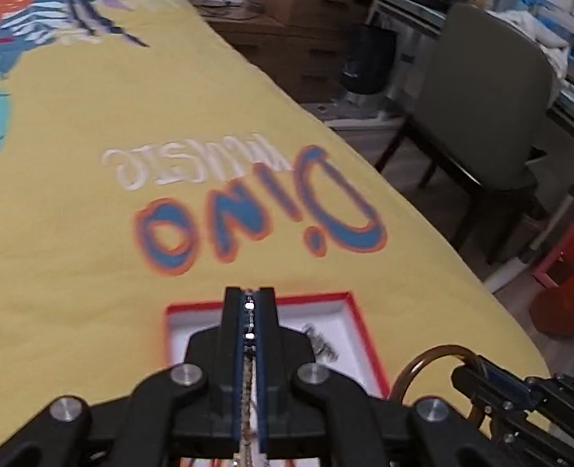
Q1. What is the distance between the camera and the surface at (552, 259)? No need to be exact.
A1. About 1421 millimetres.

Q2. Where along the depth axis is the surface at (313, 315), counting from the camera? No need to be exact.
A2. That's 441 millimetres.

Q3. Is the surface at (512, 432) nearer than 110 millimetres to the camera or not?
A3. no

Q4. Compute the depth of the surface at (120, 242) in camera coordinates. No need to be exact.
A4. That's 425 millimetres.

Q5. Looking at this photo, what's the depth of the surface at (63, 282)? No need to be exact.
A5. Close to 365 millimetres.

